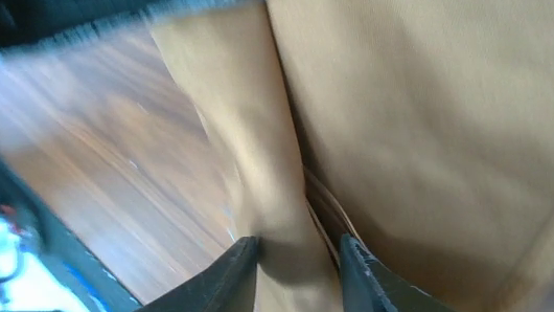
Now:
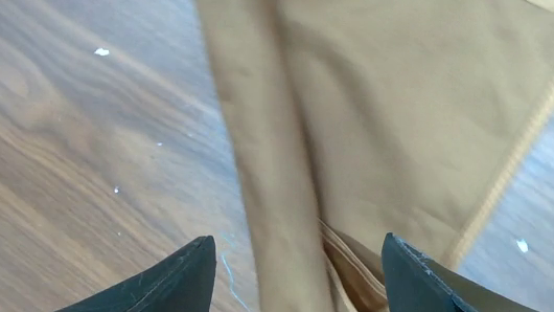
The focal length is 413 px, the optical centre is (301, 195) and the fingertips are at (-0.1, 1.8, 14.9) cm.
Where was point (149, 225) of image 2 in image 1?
[165, 197]
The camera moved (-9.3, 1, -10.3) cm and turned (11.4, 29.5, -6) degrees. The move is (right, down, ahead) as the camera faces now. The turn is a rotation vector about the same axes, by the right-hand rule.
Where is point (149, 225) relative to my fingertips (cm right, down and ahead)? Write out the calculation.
Match in image 1: (165, 197)
Lens distortion: small
Without the rotation = (165, 197) rotated by (-11.4, -29.5, 6) degrees = (-166, 265)
Disparity in x = -166 - 149 = -315 px
Pixels from centre = -166 - 301 = -467 px
Depth = (focal length * move right - pixels from centre * move ahead) / disparity = (413 * (-9.3) - (-467) * (-10.3)) / (-315) = (-3840.9 - 4810.1) / (-315) = -8651 / (-315) = 27.5 cm
Right of the camera = (x - centre x) * depth / focal length = (149 - 301) * 27.5 / 413 = -10.1 cm
Down from the camera = (y - centre y) * depth / focal length = (225 - 195) * 27.5 / 413 = 2.0 cm
From the fingertips = (right, down, depth) - fingertips = (-10.1, 2.0, 27.5) - (-0.1, 1.8, 14.9) = (-10.0, 0.2, 12.6) cm
Would the fingertips close on that exact spot? no
